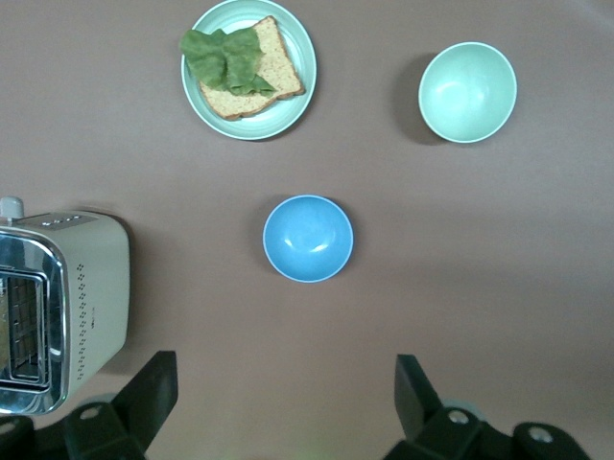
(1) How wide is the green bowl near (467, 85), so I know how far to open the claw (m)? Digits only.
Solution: 0.135
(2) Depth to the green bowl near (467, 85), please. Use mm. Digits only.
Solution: 555
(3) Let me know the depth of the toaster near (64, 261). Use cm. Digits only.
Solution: 45.3
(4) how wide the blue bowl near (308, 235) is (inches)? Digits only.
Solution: 5.4
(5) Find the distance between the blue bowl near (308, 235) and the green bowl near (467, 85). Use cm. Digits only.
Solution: 33.3
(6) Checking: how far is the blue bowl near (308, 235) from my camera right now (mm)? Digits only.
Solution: 606
